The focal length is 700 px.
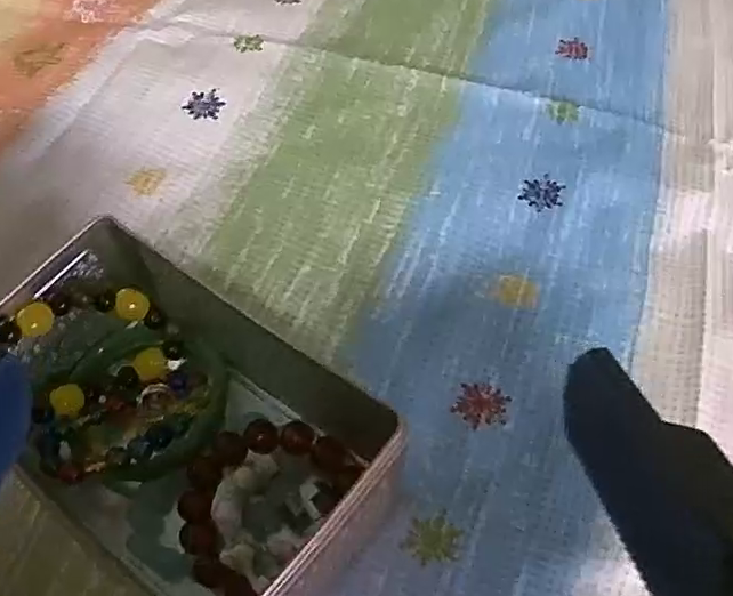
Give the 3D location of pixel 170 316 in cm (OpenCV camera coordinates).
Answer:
(-7.9, 0.9, 27.8)

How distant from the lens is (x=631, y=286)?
1.007ft

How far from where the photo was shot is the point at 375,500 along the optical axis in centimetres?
21.6

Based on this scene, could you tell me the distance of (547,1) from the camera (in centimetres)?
42.0

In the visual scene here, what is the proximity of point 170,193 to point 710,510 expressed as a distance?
31.2 cm

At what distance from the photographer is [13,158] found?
0.350 metres

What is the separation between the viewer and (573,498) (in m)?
0.252

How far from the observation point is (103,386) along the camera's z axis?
277mm

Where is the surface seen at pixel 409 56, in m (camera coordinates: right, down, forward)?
(0.027, -0.140, 0.394)

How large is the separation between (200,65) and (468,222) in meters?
0.189

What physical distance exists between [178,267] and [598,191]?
21.1 cm

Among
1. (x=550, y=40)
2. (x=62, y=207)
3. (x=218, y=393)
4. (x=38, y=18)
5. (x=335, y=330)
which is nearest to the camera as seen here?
(x=218, y=393)

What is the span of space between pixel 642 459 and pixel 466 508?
174mm

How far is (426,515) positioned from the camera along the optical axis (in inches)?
10.03

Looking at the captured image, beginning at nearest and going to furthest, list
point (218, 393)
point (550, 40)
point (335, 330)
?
point (218, 393) < point (335, 330) < point (550, 40)

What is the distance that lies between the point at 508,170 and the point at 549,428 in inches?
5.44

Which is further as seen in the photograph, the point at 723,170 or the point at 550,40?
the point at 550,40

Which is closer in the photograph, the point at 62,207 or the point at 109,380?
the point at 109,380

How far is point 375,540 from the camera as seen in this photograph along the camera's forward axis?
0.819ft

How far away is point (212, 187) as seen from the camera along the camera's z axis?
0.346m

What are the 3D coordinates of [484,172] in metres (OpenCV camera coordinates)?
(0.060, -0.062, 0.347)

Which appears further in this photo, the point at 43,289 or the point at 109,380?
the point at 109,380

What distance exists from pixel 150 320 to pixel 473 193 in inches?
6.53
